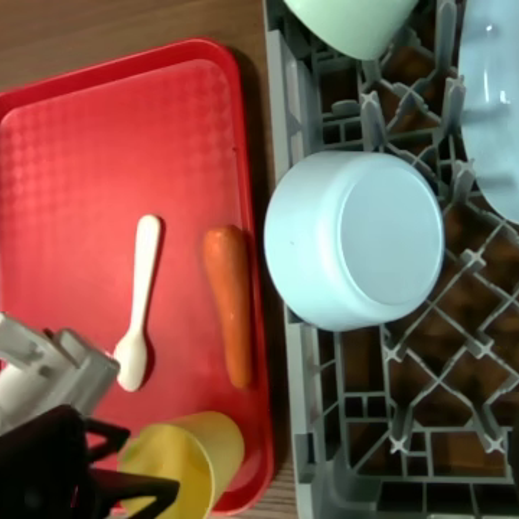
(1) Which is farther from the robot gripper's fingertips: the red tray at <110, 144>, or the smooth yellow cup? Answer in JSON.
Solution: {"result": "red tray"}
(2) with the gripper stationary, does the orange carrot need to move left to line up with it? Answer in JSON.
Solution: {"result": false}
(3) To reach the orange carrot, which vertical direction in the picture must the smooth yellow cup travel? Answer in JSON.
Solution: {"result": "up"}
